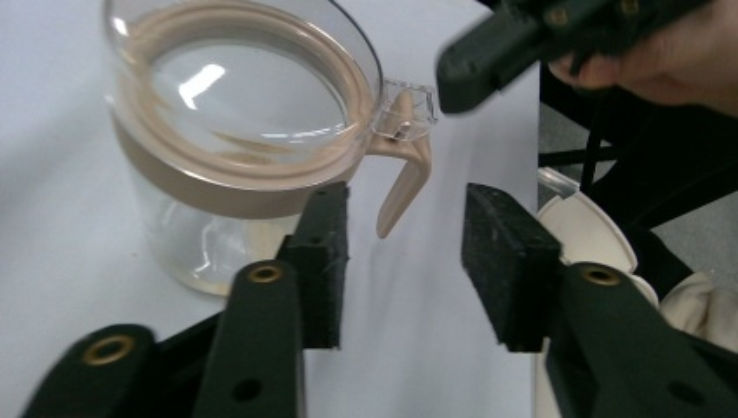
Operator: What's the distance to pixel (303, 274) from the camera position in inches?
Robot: 3.0
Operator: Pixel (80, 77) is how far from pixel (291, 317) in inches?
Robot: 8.6
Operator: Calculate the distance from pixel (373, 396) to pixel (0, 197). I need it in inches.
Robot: 7.2
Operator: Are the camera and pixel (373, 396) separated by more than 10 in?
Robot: No.
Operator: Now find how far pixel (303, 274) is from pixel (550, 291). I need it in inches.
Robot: 1.9
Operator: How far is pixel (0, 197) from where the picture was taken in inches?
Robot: 6.3
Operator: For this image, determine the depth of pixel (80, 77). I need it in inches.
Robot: 7.9
